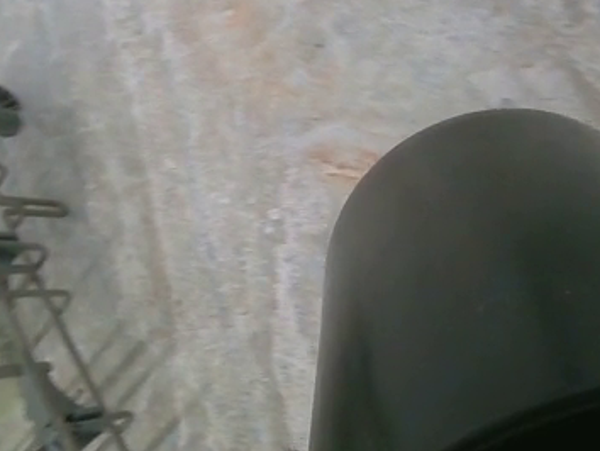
Between the point at [380, 384] and the point at [480, 148], the lens is nearest to the point at [380, 384].
Between the black mug seen at [543, 300] and the point at [124, 346], the lens is nearest to the black mug seen at [543, 300].
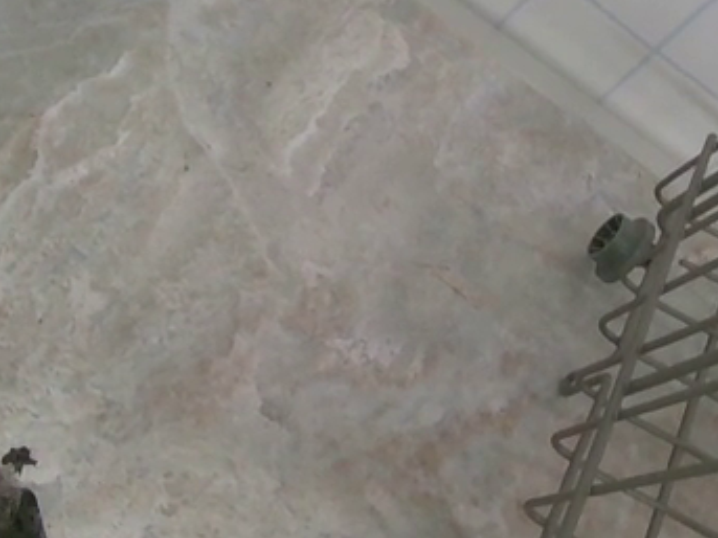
Between the point at [700, 264] and the point at [162, 28], the lens is nearest to the point at [162, 28].
Between the point at [513, 143] and the point at [191, 80], the lens is nearest to the point at [191, 80].
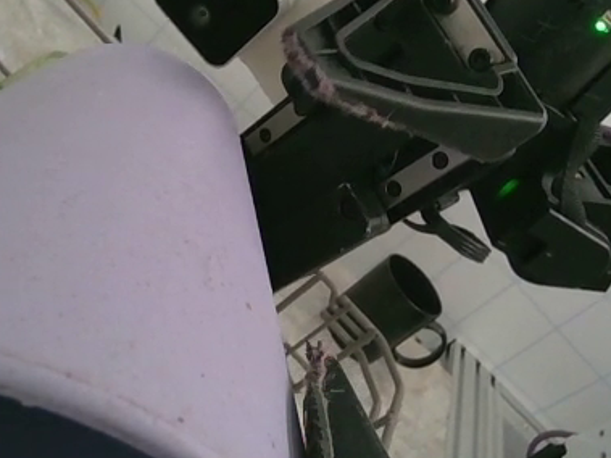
Between the black mug seen at [395, 305] and the point at [500, 428], the lens is nearest to the black mug seen at [395, 305].
Between the point at [586, 405] and the point at [405, 315], the lens is nearest to the point at [405, 315].
